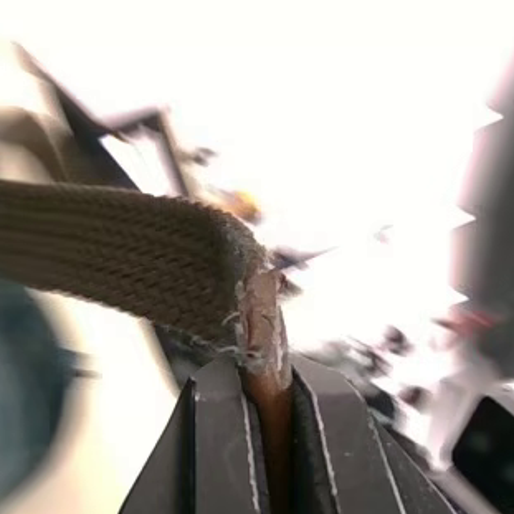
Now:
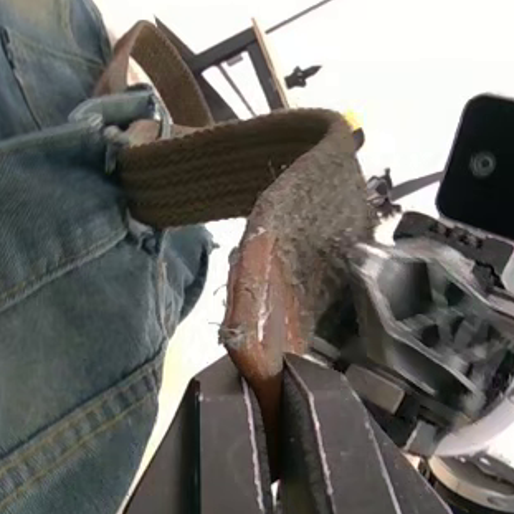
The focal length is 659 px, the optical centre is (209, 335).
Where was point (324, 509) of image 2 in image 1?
on the gripper
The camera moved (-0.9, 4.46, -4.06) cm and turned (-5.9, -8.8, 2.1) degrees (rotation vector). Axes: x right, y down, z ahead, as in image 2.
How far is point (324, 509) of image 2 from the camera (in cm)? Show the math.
Match in image 1: it moves with the camera, so can't triangulate
Depth ≈ 6.5 cm
